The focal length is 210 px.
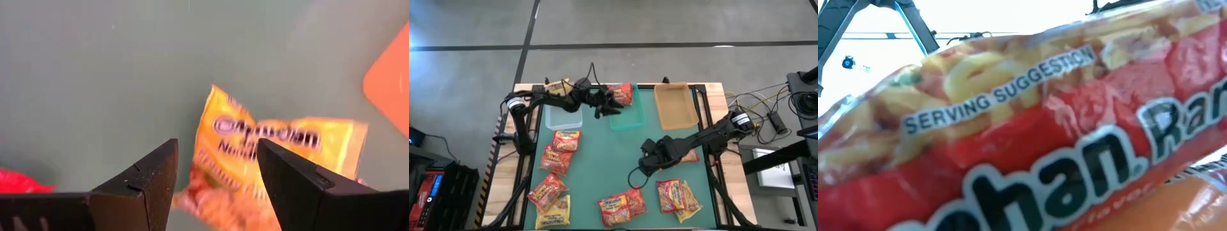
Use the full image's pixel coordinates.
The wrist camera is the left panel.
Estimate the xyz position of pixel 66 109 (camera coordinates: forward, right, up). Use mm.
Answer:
(194, -129, 6)

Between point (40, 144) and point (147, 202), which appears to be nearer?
point (147, 202)

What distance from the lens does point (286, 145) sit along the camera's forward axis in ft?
0.569

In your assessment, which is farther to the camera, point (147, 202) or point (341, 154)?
point (341, 154)

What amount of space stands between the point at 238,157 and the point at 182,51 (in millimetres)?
113

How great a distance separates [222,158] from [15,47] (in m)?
0.210

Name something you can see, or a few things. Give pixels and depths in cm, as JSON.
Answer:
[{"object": "yellow packet", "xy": [234, 143], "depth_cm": 17.3}]

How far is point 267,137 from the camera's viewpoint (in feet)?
0.573

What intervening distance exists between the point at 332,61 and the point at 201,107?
0.490 feet

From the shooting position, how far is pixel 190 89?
0.207 meters

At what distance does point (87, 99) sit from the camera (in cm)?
19.6

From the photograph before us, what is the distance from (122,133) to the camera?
7.91 inches

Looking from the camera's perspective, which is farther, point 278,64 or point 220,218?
point 278,64

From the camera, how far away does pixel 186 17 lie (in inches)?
8.04

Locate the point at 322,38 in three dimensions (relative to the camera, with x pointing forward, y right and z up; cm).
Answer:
(22.1, 12.6, 8.2)

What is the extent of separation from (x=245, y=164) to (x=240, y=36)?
12.6 cm

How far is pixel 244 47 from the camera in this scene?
212mm

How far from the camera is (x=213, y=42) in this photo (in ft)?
0.682
